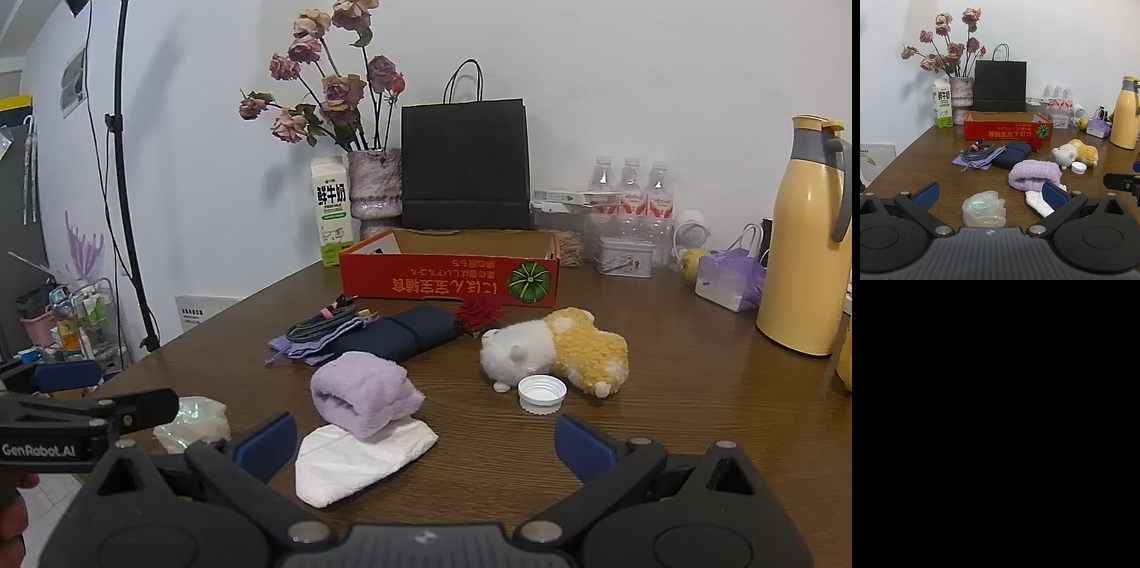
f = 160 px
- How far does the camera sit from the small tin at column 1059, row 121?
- about 79.5 cm
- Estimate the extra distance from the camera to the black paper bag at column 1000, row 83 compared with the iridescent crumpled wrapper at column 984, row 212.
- about 56.1 cm
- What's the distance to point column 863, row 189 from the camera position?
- about 59.8 cm
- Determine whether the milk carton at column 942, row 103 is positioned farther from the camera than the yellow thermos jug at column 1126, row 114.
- yes
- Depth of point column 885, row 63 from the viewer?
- about 73.4 cm
